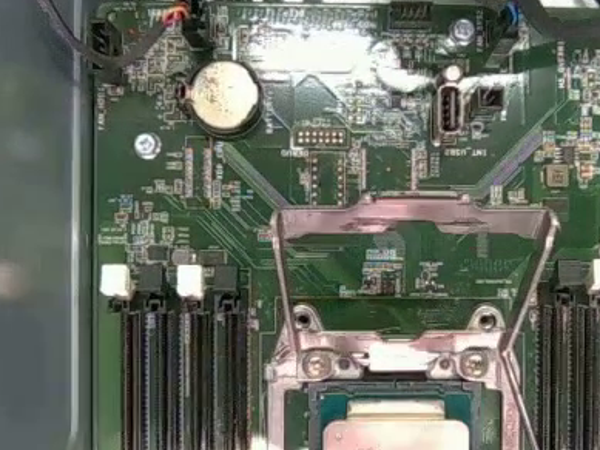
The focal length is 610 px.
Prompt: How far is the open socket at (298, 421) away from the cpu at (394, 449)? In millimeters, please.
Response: 31 millimeters.

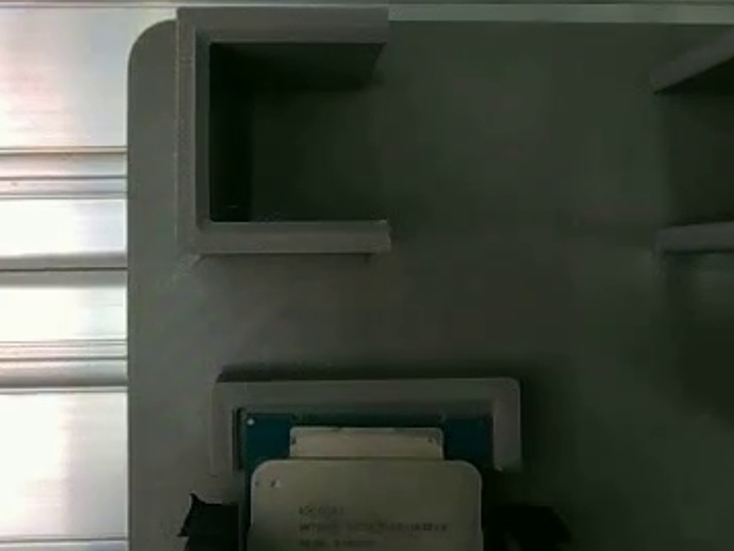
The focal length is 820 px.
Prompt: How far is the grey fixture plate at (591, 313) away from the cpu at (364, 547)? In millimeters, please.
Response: 65 millimeters.

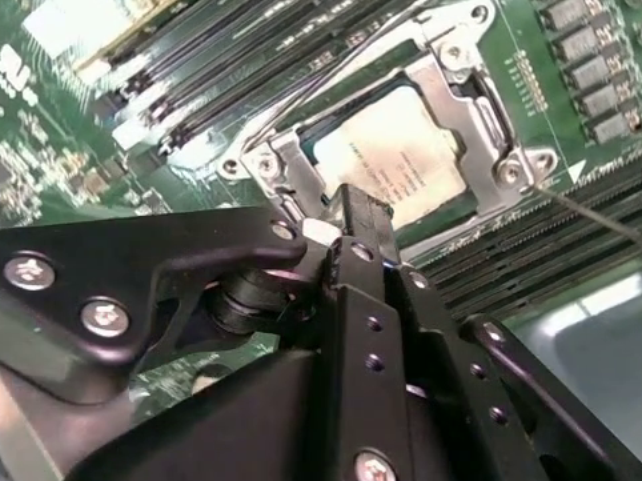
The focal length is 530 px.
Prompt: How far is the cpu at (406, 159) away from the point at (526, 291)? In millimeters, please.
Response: 78 millimeters.

